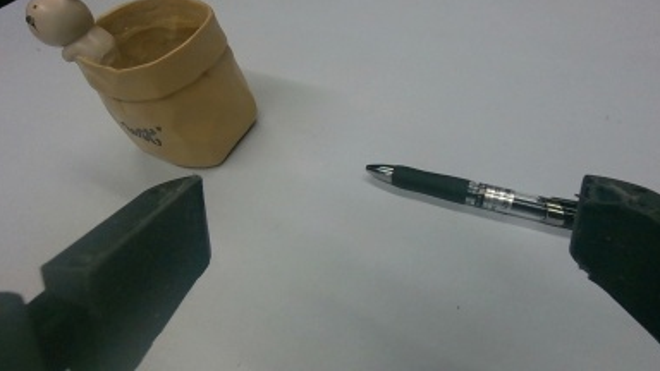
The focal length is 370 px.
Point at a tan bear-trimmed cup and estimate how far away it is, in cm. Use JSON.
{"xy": [172, 90], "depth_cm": 18.2}
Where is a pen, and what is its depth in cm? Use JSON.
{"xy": [552, 212], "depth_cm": 16.6}
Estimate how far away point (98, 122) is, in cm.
27.4
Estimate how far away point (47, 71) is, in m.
0.34
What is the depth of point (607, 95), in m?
0.22
